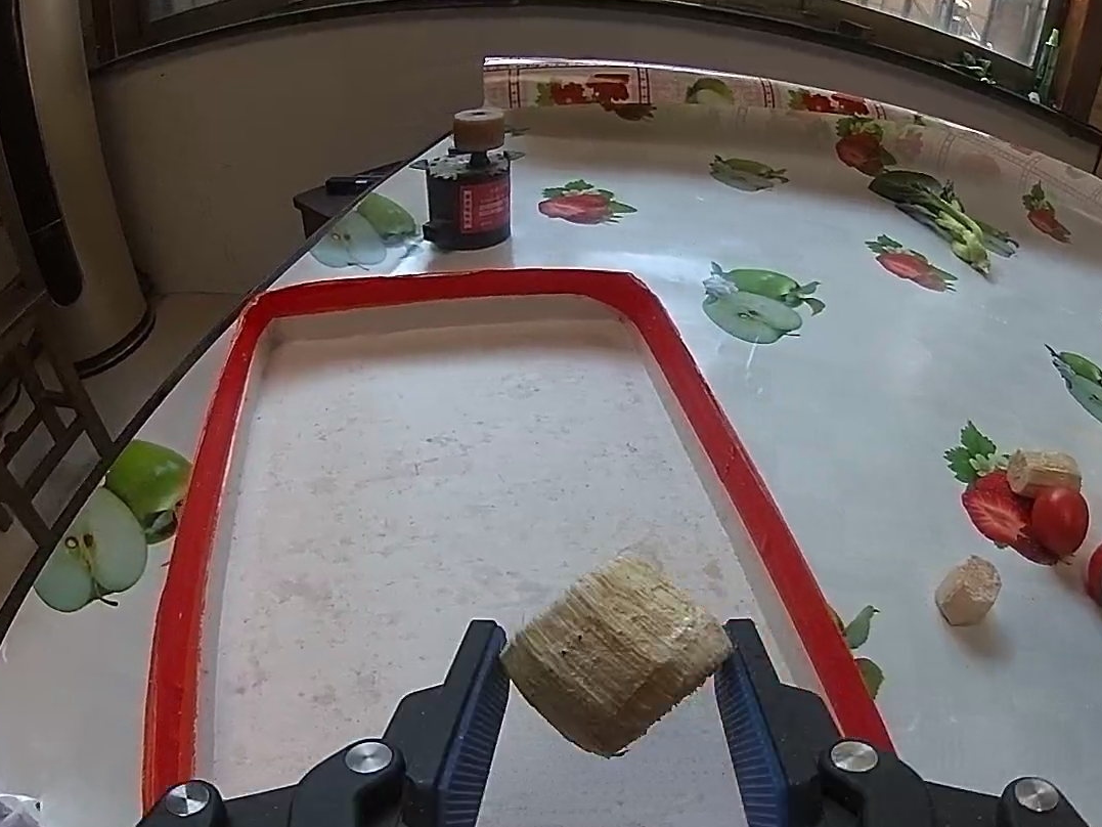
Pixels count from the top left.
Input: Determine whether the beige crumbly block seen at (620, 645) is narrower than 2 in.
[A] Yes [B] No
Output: [A]
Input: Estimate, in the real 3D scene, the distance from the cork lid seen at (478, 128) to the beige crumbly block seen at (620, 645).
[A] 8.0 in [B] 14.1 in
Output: [B]
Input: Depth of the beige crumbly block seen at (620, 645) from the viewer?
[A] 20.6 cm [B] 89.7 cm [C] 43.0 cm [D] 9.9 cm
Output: [D]
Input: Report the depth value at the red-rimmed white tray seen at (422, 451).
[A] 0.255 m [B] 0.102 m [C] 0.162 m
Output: [A]
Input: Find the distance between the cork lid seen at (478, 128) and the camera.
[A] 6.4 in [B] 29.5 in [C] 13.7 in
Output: [C]
